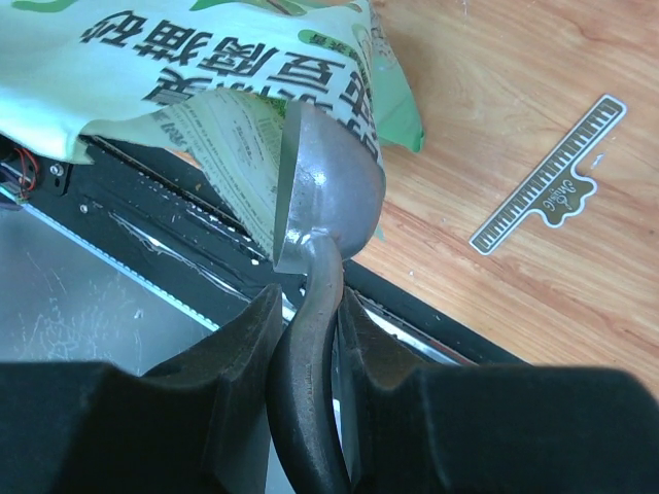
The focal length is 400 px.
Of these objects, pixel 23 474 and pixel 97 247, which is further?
pixel 97 247

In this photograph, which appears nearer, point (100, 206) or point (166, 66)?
point (166, 66)

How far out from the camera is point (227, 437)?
6.7 cm

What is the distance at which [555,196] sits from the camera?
31.4cm

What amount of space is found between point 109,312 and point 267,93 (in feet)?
1.503

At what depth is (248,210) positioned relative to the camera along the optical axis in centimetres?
19.1

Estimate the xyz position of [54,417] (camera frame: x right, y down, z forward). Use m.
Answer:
(-0.021, 0.013, 0.031)

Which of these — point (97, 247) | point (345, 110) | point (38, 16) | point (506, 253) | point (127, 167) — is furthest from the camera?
point (97, 247)

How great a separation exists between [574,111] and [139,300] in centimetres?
48.8

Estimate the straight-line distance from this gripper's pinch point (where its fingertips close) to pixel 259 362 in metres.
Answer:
0.054

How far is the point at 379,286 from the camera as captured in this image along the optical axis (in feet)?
1.335

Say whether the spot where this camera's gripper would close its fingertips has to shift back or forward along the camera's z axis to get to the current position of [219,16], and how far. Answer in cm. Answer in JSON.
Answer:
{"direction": "forward", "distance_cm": 3.4}

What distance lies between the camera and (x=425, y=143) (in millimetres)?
343

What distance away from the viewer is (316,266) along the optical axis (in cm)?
13.9

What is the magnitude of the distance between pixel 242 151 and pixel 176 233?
299 millimetres

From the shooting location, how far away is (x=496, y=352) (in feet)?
1.269

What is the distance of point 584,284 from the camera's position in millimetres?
339

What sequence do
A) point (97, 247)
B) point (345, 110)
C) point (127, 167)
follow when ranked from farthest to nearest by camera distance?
point (97, 247)
point (127, 167)
point (345, 110)

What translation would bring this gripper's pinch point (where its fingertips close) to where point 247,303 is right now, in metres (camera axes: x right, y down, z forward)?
(-0.080, 0.045, 0.290)

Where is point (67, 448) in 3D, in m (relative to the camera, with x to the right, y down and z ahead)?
(-0.021, 0.016, 0.032)

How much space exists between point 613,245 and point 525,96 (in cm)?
14.2

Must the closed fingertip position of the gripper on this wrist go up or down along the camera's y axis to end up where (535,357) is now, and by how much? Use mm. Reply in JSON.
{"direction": "down", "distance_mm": 86}

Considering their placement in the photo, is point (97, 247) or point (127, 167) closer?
point (127, 167)

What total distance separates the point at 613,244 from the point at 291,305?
0.298 metres

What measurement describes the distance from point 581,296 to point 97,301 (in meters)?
0.540

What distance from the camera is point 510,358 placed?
1.250 feet

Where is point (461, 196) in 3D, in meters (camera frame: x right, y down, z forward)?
(0.118, -0.042, 0.347)
